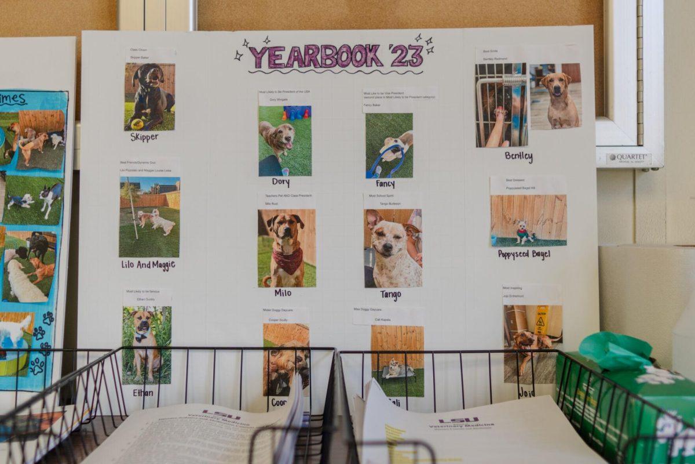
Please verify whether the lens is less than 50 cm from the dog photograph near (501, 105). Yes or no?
No
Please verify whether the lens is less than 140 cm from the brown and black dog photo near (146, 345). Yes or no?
Yes
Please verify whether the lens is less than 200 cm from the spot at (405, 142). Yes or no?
Yes
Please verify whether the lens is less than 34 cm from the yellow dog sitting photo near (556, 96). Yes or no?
No
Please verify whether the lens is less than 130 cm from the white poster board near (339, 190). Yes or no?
Yes
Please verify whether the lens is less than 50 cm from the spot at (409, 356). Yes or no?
No
